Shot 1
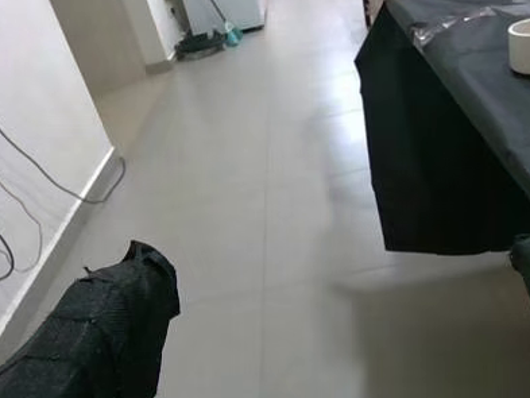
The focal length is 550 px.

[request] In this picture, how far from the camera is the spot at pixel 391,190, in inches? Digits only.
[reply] 41.0
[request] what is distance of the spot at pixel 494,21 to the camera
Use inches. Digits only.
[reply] 25.1
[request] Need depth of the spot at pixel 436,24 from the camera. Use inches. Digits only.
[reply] 27.1
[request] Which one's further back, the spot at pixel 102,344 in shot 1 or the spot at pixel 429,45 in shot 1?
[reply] spot at pixel 429,45 in shot 1
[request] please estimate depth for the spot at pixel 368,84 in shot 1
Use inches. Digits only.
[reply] 37.7
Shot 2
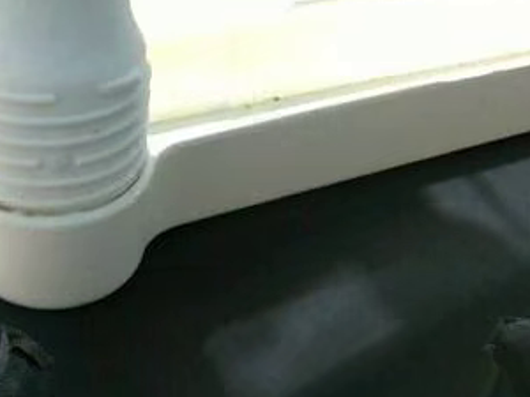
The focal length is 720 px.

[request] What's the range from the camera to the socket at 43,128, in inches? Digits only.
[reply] 6.3
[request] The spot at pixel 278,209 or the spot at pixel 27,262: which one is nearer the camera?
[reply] spot at pixel 27,262
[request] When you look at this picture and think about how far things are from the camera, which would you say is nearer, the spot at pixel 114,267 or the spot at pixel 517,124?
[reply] spot at pixel 114,267
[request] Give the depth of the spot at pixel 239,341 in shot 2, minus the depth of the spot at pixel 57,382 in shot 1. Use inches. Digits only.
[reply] 5.3
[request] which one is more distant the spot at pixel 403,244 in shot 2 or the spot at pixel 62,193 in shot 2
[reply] spot at pixel 403,244 in shot 2
